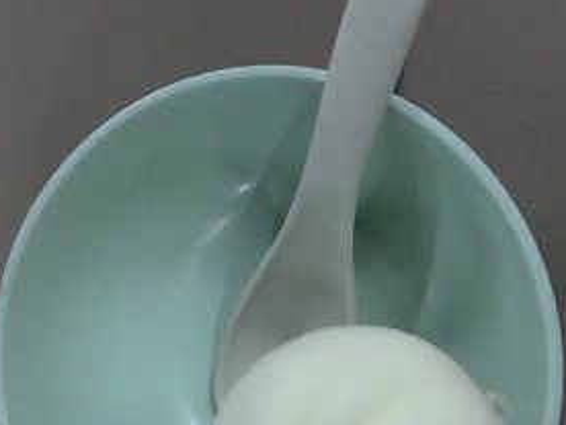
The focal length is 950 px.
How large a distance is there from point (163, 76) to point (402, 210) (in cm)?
9.1

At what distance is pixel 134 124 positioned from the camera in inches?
9.30

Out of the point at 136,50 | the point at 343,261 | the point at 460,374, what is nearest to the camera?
the point at 460,374

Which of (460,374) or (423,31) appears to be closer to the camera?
(460,374)

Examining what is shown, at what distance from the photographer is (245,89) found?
0.761 ft

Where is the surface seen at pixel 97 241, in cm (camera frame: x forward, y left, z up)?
(25.5, 5.0, -0.8)

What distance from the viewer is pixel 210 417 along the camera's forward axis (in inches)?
10.84

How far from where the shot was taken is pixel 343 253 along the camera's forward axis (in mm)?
243

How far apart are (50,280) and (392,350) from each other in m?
0.121

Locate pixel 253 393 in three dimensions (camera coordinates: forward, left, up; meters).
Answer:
(0.155, 0.005, -0.029)

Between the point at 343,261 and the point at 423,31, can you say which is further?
the point at 423,31

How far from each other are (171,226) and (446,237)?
7.7 cm

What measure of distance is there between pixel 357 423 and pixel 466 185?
0.089 meters

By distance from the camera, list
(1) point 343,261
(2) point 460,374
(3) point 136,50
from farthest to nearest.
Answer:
(3) point 136,50, (1) point 343,261, (2) point 460,374

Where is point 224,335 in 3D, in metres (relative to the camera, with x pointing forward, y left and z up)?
(0.272, 0.016, -0.034)

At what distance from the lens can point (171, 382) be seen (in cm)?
27.4

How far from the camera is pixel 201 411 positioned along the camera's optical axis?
0.902 feet

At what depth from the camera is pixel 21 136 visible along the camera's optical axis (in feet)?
0.995

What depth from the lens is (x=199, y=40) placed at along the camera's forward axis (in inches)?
11.46

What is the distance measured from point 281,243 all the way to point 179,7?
91 millimetres

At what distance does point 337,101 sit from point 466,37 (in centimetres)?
7.3

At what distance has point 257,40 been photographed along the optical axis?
287 mm
